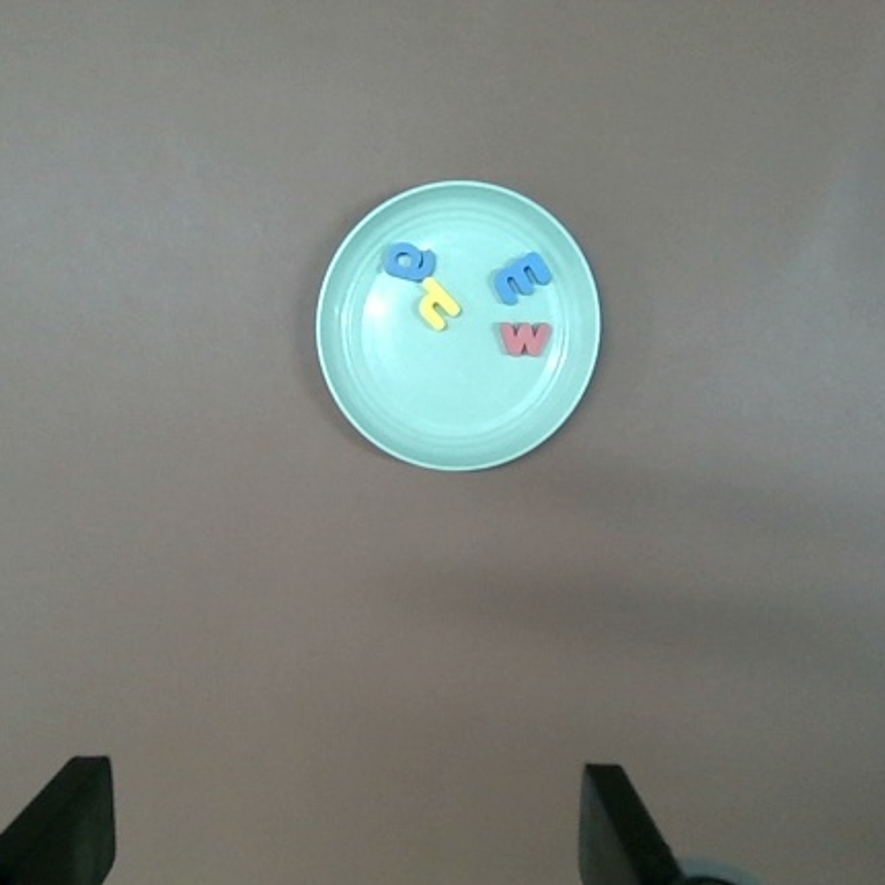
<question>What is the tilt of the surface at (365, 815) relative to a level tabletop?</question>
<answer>0 degrees</answer>
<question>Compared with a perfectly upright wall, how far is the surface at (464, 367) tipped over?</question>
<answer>88 degrees</answer>
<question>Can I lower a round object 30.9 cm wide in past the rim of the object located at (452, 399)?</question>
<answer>No</answer>
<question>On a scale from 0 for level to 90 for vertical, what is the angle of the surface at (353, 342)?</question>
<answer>24 degrees</answer>
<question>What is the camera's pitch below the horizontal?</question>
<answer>83 degrees</answer>
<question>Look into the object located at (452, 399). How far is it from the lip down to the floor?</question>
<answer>2.0 cm</answer>
